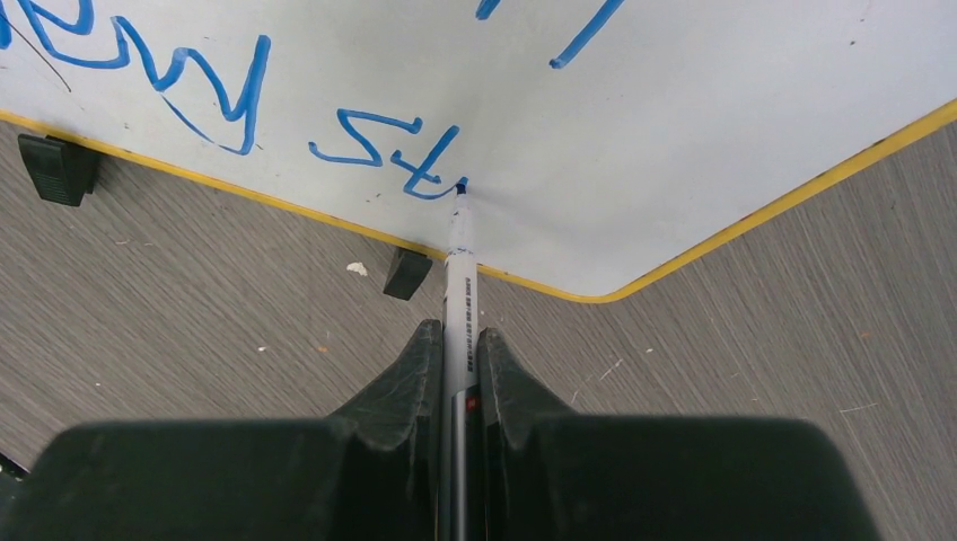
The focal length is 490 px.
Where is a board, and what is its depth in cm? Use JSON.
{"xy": [635, 121], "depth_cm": 13.4}
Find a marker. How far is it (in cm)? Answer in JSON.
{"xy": [459, 473], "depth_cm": 10.1}
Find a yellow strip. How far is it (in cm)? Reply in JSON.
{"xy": [909, 130], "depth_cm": 12.2}
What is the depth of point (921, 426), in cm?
34.0
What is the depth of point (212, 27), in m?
0.126
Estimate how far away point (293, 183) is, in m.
0.186
